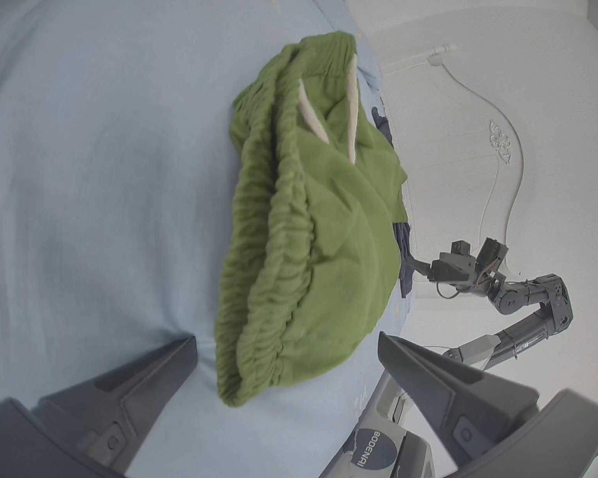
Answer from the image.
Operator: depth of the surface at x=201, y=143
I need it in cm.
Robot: It's roughly 8.6cm from the lens.
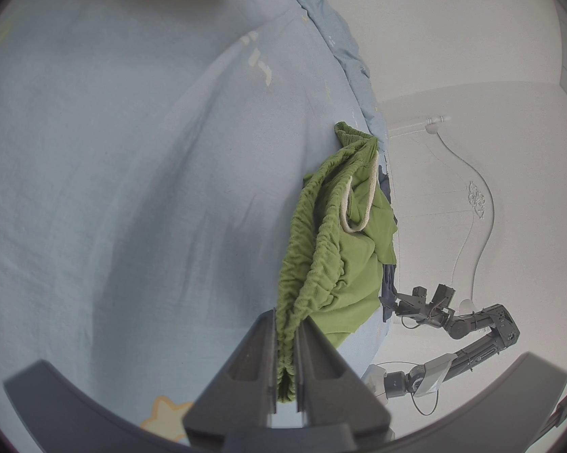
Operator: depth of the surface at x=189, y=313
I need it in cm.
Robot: It's roughly 7.0cm from the lens.
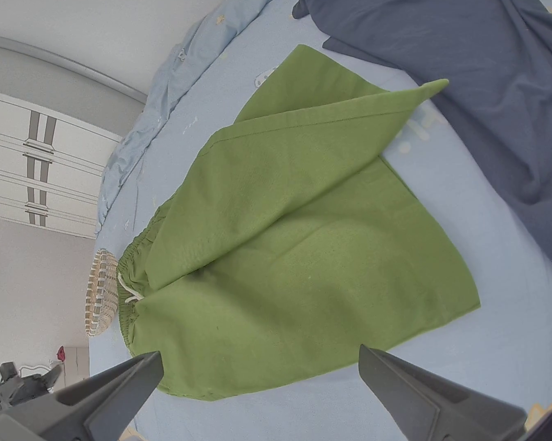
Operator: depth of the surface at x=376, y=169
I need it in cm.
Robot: It's roughly 16.6cm from the lens.
